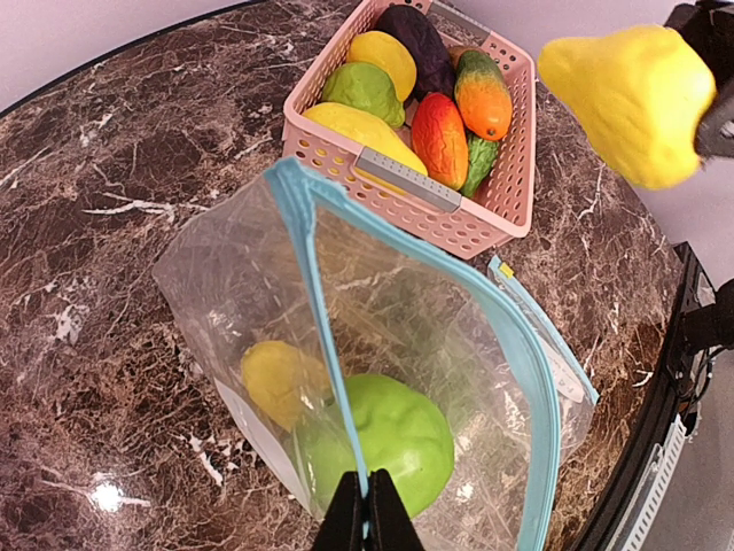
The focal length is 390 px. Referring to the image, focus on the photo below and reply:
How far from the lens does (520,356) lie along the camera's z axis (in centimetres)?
13.0

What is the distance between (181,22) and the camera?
1.243ft

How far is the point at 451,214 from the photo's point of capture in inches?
11.68

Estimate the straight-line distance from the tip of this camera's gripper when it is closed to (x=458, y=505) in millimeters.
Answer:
243

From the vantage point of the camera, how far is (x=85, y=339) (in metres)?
0.237

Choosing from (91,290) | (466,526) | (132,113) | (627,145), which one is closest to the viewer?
(627,145)

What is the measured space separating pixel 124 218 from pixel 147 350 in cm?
10.9

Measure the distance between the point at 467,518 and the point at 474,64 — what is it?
425mm

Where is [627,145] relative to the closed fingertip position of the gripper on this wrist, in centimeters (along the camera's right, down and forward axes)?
(9.2, -10.0, 1.7)

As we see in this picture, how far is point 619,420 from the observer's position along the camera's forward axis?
36.1 centimetres

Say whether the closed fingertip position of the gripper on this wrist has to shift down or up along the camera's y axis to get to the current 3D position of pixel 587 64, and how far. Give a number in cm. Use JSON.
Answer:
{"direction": "up", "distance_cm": 13.6}

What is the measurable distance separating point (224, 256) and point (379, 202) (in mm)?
133

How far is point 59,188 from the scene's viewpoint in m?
0.263

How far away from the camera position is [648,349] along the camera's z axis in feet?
1.364

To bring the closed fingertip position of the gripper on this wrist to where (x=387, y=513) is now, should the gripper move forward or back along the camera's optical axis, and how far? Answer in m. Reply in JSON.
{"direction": "back", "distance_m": 0.022}

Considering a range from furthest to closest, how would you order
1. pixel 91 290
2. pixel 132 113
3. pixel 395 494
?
pixel 132 113, pixel 91 290, pixel 395 494

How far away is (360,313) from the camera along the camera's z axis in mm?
311

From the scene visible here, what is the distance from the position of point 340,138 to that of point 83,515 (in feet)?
1.066

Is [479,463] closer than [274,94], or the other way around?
[479,463]

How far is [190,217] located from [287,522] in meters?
0.243

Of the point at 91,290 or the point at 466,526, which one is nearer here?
the point at 91,290

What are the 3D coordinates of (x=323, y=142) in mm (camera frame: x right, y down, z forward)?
(-23, -95, 268)

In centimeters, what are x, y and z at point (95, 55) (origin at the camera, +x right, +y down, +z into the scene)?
(-29.8, -25.2, 33.1)

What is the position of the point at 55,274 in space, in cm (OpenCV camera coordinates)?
(-23.3, -0.2, 24.3)

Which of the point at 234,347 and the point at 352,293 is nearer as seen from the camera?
the point at 234,347

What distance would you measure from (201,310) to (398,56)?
0.300 m

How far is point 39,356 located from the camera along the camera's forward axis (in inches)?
8.65
